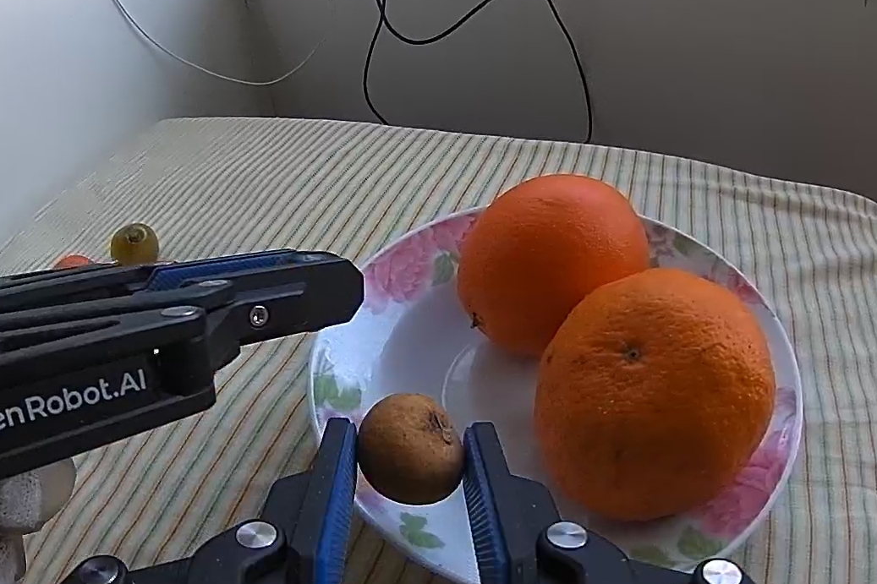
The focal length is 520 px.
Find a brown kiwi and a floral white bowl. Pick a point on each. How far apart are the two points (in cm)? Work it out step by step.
Brown kiwi: at (410, 455), depth: about 11.1 cm
Floral white bowl: at (410, 337), depth: about 20.9 cm
Difference across the image: about 2.0 cm
Depth difference = 20.9 - 11.1 = 9.8 cm
Straight-line distance = sqrt(difference across the image^2 + depth difference^2) = sqrt(2.0^2 + 9.8^2) = 10.0 cm
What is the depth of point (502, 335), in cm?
18.5
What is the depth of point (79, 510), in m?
0.178
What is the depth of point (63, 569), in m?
0.158
